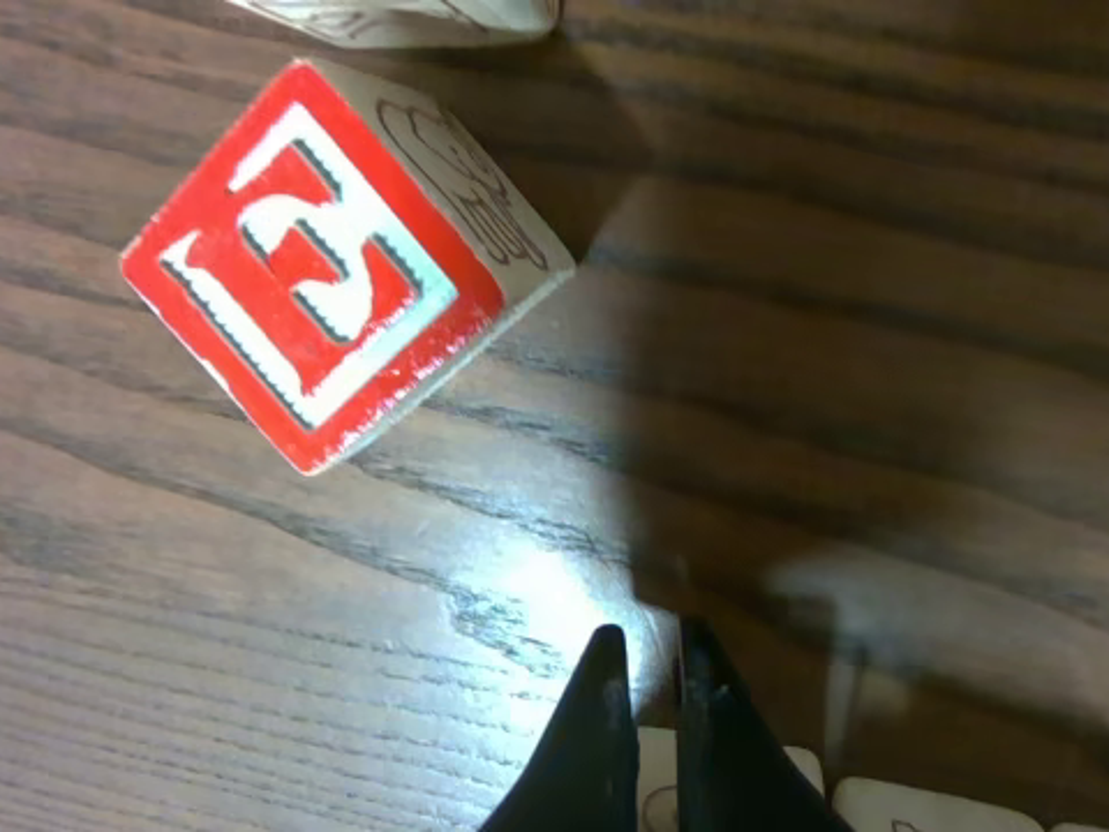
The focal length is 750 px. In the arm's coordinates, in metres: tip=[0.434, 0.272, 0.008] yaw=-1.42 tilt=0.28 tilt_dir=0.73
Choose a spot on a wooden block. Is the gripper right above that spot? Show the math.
Wooden block: pixel (657, 740)
Going straight down, the gripper lands at: (647, 633)
Error right in the image ≈ 0.002 m
Error up in the image ≈ -0.019 m
Image right, in the arm's axes = (cos(yaw), sin(yaw)) = (cos(-1.42), sin(-1.42)) = (0.150, -0.989)
Image up, in the arm's axes = (-sin(yaw), cos(yaw)) = (0.989, 0.150)
Move = error right × image right + error up × image up = 0.002 × (0.150, -0.989) + (-0.019) × (0.989, 0.150) = (-0.018, -0.005) m
Goal = tip + move = (0.434, 0.272) + (-0.018, -0.005) = (0.416, 0.267) m
Distance to move = √((-0.018)² + (-0.005)²) = 0.019 m
Lined up (within 0.02 m)? 0.019 < 0.02, so yes
